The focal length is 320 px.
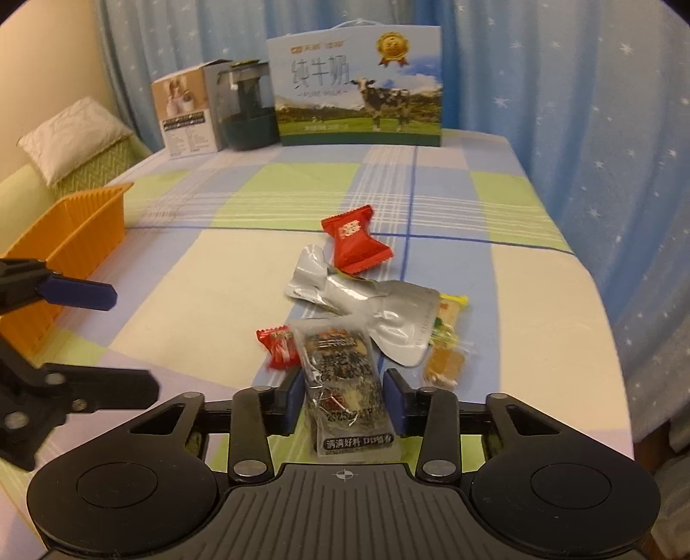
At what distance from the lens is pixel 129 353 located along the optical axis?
0.216 meters

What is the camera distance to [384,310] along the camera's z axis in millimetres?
201

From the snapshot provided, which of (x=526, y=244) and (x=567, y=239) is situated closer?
(x=526, y=244)

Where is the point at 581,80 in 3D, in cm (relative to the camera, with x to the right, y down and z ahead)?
(44.4, -40.9, 37.4)

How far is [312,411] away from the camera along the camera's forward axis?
12.9 cm

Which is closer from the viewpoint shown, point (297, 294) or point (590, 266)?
point (297, 294)

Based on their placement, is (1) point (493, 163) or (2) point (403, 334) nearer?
(2) point (403, 334)

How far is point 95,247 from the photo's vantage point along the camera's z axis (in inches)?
11.75

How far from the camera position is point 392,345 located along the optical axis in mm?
202

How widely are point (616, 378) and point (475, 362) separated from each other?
0.110 metres

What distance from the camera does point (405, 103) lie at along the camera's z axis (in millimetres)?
424

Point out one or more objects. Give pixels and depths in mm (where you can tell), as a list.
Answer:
- table [207,276]: 274 mm
- yellow-green sweet [449,323]: 199 mm
- orange basket [69,233]
- dark snack packet [341,379]: 137 mm
- silver pouch [371,310]: 203 mm
- small red candy [278,347]: 193 mm

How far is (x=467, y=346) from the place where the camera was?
7.71 inches

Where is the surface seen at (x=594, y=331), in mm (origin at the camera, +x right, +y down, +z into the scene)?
(188, 24, 188)

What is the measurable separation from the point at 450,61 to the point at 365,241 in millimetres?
537

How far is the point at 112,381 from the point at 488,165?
0.477 metres

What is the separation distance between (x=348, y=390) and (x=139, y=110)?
1.646 metres

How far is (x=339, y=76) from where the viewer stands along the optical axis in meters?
0.416
